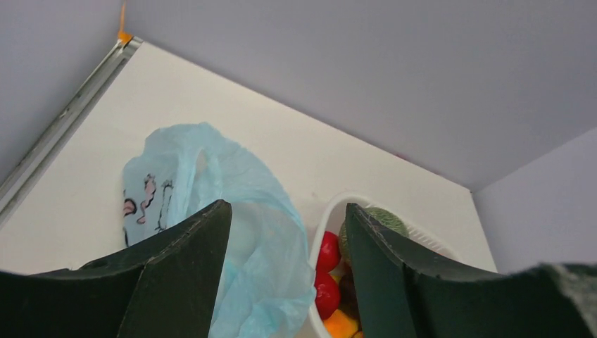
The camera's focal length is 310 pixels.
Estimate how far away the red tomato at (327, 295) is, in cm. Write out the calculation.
Real span ≈ 6.7 cm
Edge pixels: (327, 273), (327, 317)
Span in pixels = 317 - 273 = 44 px
Distance from the camera = focal length * real span / span in pixels = 310 * 6.7 / 44 = 47.2 cm
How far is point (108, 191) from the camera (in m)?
0.500
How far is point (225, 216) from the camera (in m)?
0.142
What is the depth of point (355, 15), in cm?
65.1
